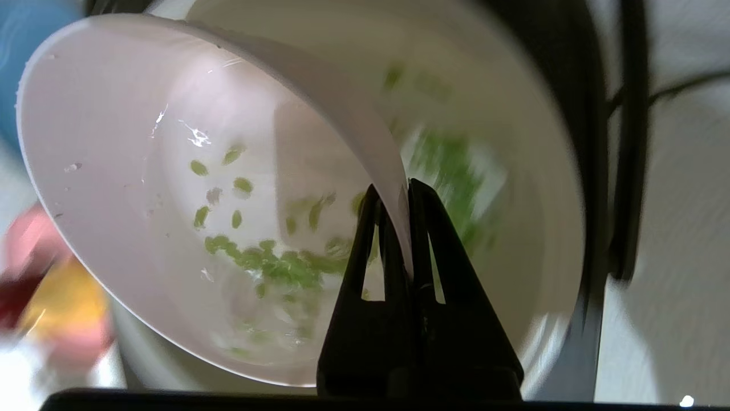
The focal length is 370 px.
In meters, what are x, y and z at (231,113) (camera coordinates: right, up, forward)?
(-0.062, 0.043, 0.168)

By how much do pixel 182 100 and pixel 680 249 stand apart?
341 mm

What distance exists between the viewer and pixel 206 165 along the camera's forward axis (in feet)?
0.597

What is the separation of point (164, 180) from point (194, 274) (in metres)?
0.051

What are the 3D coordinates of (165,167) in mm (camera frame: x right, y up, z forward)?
(-99, 20, 180)

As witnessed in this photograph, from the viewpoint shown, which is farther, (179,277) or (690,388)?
(690,388)

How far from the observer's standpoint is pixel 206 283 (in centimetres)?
19.5

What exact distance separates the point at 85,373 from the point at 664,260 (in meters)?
0.591

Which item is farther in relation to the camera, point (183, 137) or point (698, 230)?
point (698, 230)

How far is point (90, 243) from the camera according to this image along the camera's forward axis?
0.166 metres

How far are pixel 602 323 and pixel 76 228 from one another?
35.2 cm

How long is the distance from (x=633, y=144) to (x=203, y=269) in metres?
0.291

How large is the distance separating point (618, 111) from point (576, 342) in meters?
0.182

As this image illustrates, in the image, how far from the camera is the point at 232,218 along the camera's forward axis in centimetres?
19.4

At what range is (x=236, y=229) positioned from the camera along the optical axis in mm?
196

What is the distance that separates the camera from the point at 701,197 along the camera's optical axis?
0.257 m

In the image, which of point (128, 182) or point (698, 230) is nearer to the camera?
point (128, 182)

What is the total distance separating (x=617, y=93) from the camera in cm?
24.2

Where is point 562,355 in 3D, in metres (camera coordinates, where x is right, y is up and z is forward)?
(0.162, -0.121, 0.298)

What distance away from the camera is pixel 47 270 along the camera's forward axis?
0.404 meters

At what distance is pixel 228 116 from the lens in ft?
0.555
